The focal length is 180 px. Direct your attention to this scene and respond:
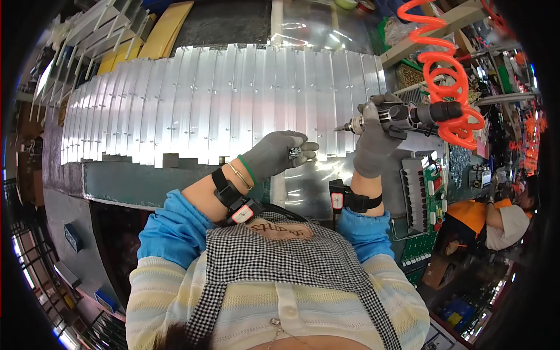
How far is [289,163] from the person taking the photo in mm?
363

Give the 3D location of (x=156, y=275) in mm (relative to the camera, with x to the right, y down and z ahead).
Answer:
(-151, 128, 157)

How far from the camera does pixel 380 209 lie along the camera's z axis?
317 millimetres

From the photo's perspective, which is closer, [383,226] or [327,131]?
[383,226]

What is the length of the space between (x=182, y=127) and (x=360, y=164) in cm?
38.5

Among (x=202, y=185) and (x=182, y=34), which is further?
(x=182, y=34)

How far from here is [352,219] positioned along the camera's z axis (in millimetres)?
320

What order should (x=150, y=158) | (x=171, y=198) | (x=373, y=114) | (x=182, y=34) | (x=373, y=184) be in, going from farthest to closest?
(x=182, y=34)
(x=150, y=158)
(x=373, y=184)
(x=171, y=198)
(x=373, y=114)

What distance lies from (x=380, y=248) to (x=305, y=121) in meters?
0.315

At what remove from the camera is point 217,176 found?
0.294 m

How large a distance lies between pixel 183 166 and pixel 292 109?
1.114 ft

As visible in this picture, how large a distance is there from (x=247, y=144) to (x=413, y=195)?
1.937 ft

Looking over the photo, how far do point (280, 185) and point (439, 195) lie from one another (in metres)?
0.578

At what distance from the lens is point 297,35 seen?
1.579ft

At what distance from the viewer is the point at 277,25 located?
0.464m

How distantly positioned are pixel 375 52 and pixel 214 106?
0.645m

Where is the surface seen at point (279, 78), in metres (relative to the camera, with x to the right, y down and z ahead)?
(0.003, -0.224, 0.384)

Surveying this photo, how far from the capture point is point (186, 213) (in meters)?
0.252

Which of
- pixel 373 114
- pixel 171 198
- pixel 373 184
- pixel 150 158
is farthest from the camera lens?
pixel 150 158

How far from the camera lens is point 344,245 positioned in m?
0.257

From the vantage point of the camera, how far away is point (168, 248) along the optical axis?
20.2cm

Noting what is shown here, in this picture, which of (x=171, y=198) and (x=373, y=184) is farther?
(x=373, y=184)

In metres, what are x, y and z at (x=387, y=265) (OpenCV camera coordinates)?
(0.182, 0.154, 0.228)
